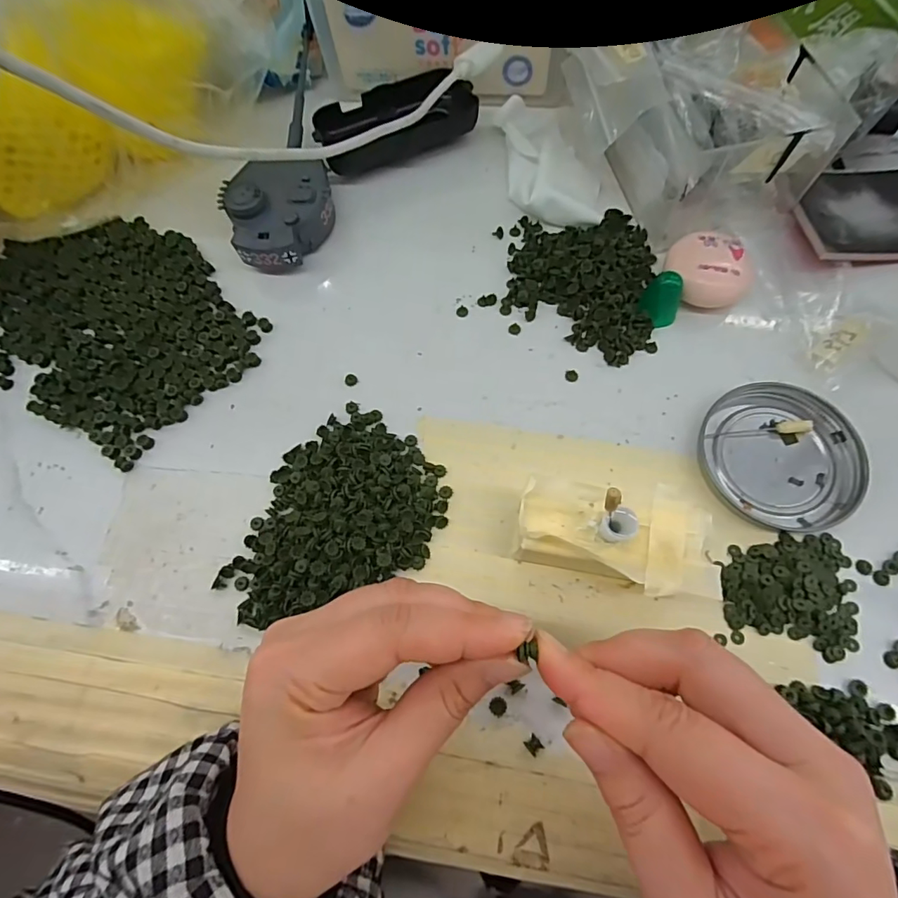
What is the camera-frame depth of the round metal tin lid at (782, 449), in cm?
25.8
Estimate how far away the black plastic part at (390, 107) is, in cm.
35.1
